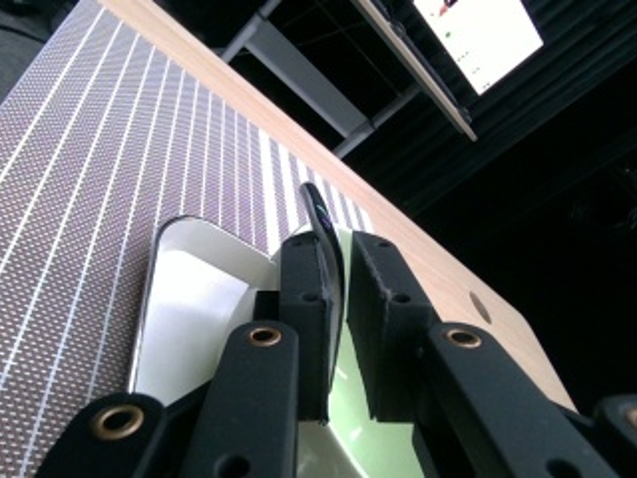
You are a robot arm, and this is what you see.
Seen from the camera, which is farther off, the spot at [538, 104] or the plate at pixel [184, 319]? Answer in a sentence.
It would be the spot at [538, 104].
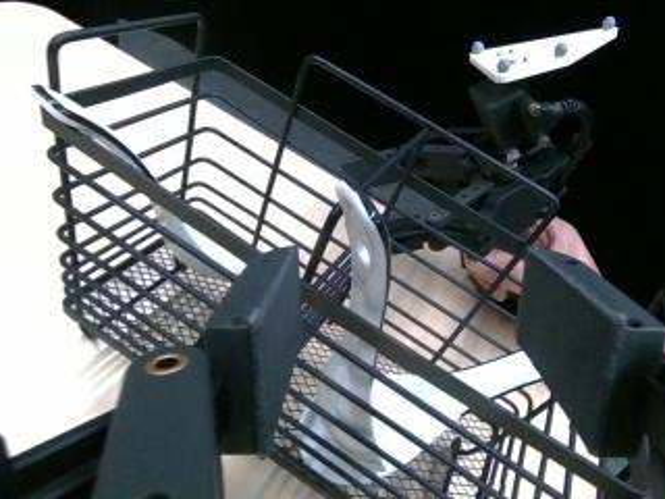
Seen from the camera, which is farther off, the spot at [80, 36] or the spoon handle at pixel [364, 271]? Answer in a sentence.
It would be the spot at [80, 36].
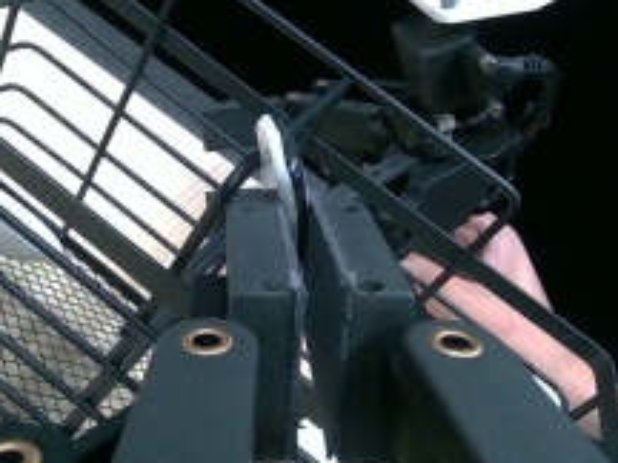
Seen from the camera, which is farther off, the spot at [164, 361] or the spot at [616, 101]? Answer in a sentence.
It would be the spot at [616, 101].
